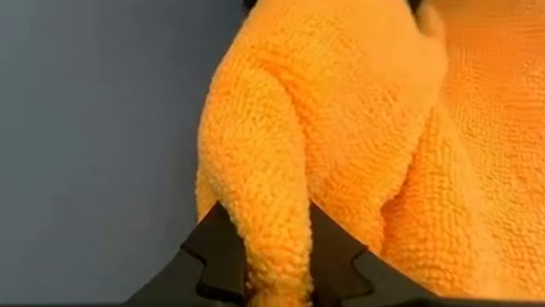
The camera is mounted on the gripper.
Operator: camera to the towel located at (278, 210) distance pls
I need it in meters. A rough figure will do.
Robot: Roughly 0.08 meters.
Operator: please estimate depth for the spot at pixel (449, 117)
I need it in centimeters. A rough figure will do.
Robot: Roughly 14 centimeters.
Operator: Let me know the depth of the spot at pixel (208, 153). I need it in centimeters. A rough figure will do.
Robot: Roughly 9 centimeters.
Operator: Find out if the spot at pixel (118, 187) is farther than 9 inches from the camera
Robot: No.
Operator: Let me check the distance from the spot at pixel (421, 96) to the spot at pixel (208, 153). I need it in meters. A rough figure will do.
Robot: Roughly 0.07 meters.
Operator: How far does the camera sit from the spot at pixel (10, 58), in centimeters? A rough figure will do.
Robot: Roughly 14 centimeters.
